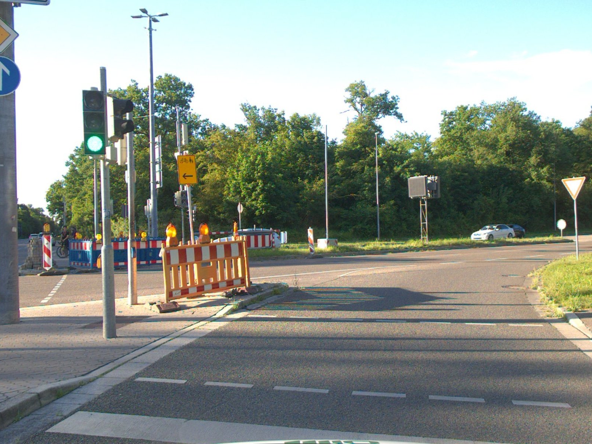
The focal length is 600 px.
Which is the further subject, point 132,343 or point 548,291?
point 548,291

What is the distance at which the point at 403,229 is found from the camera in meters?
62.2

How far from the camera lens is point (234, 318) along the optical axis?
965 centimetres

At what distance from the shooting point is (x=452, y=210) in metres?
68.3

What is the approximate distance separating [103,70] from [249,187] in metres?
48.4

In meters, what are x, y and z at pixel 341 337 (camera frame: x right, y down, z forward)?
(0.61, 1.48, 8.03)

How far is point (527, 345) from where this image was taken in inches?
300

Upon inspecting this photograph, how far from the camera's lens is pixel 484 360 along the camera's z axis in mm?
6838

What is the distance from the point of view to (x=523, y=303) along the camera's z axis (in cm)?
1142

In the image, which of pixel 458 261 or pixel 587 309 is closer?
pixel 587 309

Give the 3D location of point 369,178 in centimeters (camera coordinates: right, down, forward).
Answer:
(767, -437, 6278)

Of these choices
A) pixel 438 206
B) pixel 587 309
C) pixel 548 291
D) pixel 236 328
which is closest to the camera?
pixel 236 328

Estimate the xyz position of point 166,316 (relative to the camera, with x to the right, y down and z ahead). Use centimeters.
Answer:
(-213, 148, 985)

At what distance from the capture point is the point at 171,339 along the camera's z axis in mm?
7793

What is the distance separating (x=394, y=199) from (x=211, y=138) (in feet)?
67.0

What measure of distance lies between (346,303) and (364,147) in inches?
2293

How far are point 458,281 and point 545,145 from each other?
2640 inches

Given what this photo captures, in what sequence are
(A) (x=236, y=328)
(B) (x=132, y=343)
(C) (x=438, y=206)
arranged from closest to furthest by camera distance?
(B) (x=132, y=343) → (A) (x=236, y=328) → (C) (x=438, y=206)

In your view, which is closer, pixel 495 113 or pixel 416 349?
pixel 416 349

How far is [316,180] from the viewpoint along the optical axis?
6792 cm

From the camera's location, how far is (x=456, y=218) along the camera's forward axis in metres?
68.7

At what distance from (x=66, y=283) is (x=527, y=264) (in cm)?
1540

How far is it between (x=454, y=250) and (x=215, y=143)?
35.4 meters
